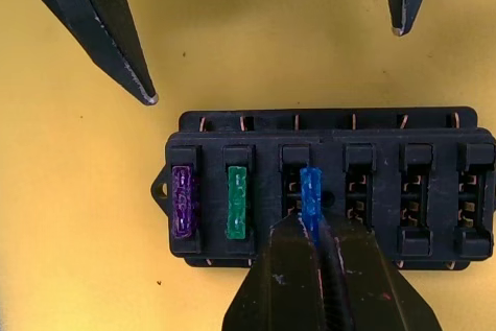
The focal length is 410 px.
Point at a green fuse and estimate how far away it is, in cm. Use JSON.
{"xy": [238, 202], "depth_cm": 11.2}
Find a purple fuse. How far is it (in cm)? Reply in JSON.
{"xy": [183, 199], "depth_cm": 11.3}
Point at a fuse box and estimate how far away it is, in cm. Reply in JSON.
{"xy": [327, 197], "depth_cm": 11.1}
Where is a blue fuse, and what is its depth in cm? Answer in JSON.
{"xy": [308, 189], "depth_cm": 10.8}
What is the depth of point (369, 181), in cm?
11.2
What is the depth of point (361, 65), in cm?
12.7
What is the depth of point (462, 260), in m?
0.11
